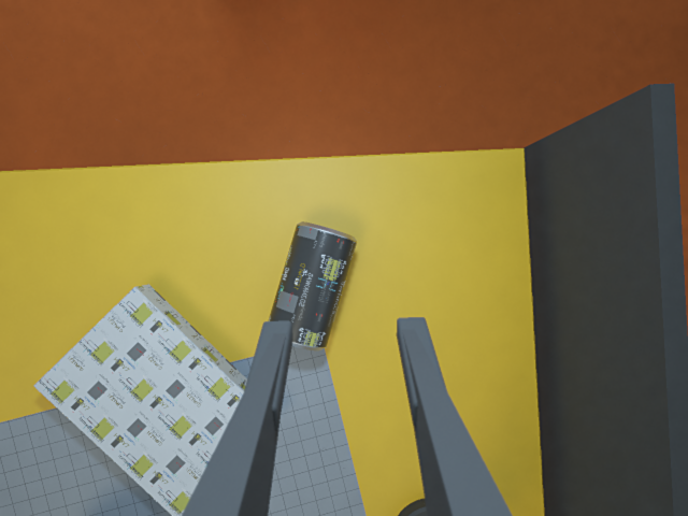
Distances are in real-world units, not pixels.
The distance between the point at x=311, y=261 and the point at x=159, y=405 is 210 mm.
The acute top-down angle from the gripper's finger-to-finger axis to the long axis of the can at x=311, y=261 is 72°.
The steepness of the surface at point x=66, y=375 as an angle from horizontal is 0°.
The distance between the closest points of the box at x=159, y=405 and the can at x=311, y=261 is 57 mm.
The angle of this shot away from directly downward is 4°.
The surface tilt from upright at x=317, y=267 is 90°.
